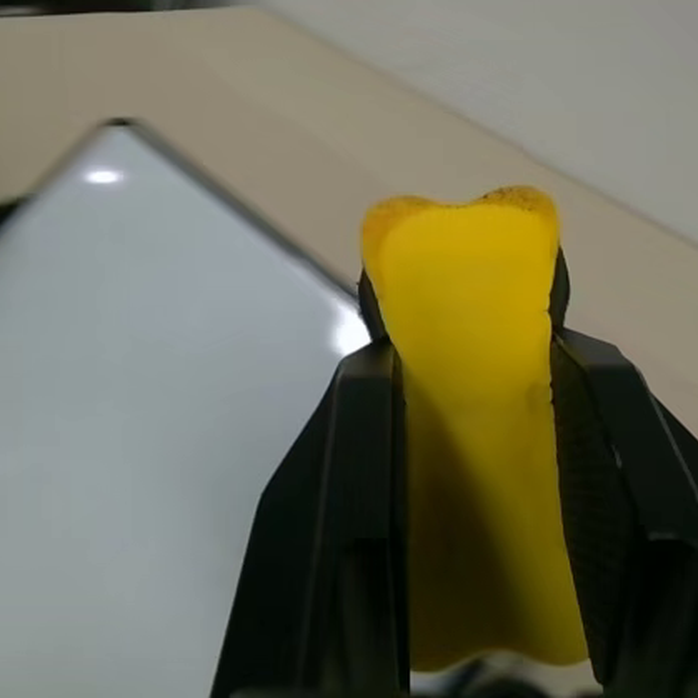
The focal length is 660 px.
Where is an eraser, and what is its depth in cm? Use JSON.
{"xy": [475, 400], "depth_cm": 8.9}
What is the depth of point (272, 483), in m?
0.069
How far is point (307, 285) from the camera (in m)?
0.255
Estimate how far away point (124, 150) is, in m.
0.300
